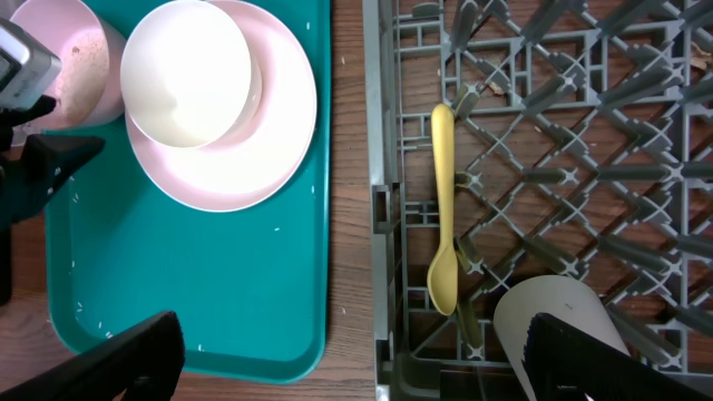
the cup @ column 555, row 295 L/R of the jaws: Right.
left or right from the fingertips to the plate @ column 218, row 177: Left.
end effector approach offset of the cup @ column 555, row 295: 0.116 m.
TCP lateral offset to the yellow spoon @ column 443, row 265: 0.064 m to the right.
the small white bowl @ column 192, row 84 lateral position vs fingertips: 0.154 m to the left.
